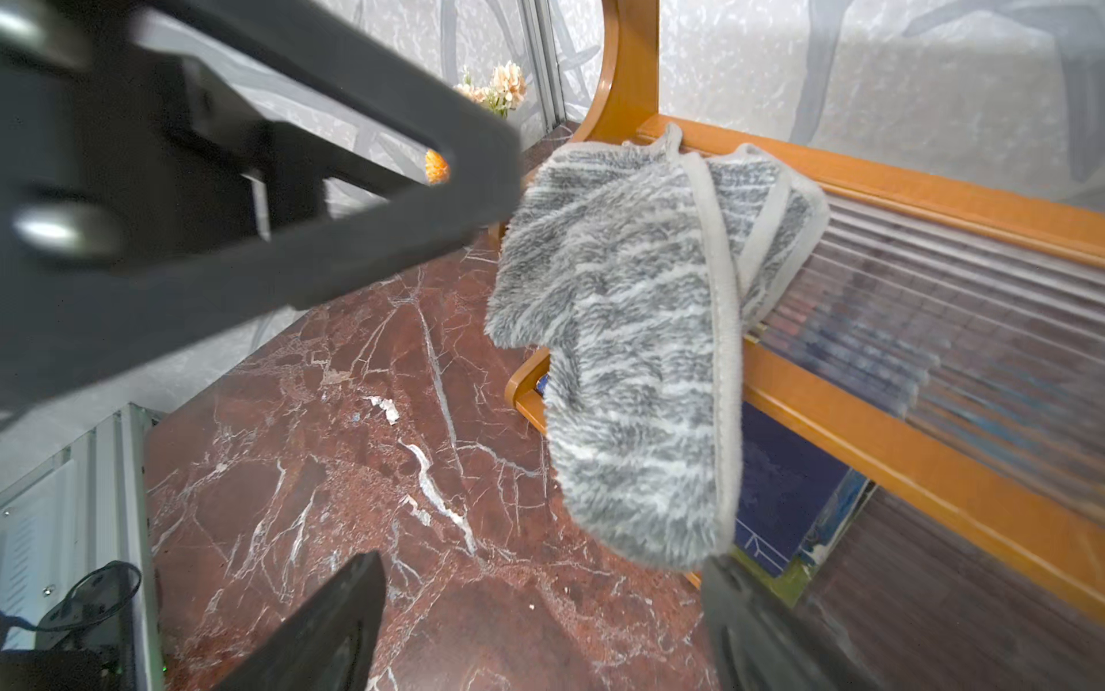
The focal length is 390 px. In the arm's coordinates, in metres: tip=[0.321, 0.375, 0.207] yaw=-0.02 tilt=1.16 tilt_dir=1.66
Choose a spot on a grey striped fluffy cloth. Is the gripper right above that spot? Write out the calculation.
Grey striped fluffy cloth: at (658, 246)
Spot straight below the gripper: (616, 639)
Offset right in the image ≈ 0.044 m
Offset up in the image ≈ 0.094 m
Image right, in the arm's axes = (cos(yaw), sin(yaw)) = (cos(-0.02), sin(-0.02)) = (1.000, -0.020)
Image up, in the arm's axes = (-sin(yaw), cos(yaw)) = (0.020, 1.000)
Move = offset right · image right + offset up · image up = 0.044 · (1.000, -0.020) + 0.094 · (0.020, 1.000) = (0.046, 0.093) m
Goal = tip + move = (0.321, 0.375) + (0.046, 0.093) = (0.367, 0.468) m
Distance to move = √(0.046² + 0.093²) = 0.104 m
Lined up (within 0.02 m)? 0.104 ≥ 0.02, so no
